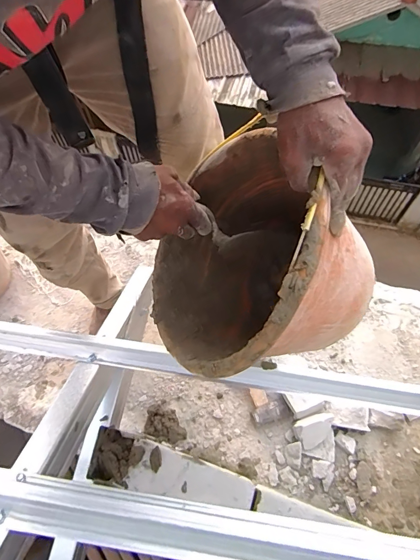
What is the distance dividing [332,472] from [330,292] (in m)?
0.556

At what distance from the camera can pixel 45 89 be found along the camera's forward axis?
1.252 ft

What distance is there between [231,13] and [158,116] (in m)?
0.196

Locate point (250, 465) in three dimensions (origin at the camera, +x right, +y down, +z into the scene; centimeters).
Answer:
(8.3, 38.0, 75.2)

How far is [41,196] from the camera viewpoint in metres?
0.327

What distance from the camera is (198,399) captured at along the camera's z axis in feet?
2.762

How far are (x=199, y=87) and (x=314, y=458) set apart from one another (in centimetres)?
71.8

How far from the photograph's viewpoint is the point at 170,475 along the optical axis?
0.570m

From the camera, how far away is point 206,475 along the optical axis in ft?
1.872

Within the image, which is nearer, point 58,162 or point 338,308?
point 58,162

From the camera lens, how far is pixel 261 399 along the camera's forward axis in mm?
819

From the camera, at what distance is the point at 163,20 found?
41.7cm

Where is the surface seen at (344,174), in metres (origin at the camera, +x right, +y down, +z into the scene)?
(0.115, -0.091, 0.311)

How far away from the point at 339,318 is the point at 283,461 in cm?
48.1

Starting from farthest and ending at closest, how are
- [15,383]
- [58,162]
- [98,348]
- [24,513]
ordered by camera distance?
[15,383] > [98,348] > [24,513] > [58,162]

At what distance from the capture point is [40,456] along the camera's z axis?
17.23 inches

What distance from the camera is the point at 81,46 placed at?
39.9 cm

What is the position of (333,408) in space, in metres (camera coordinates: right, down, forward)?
(0.269, 0.281, 0.801)

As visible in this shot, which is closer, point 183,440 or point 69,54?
point 69,54

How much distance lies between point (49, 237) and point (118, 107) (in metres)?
0.214

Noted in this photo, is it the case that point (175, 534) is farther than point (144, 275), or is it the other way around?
point (144, 275)

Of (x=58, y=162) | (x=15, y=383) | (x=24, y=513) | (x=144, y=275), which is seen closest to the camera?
(x=58, y=162)

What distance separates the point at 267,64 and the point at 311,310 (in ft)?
0.743
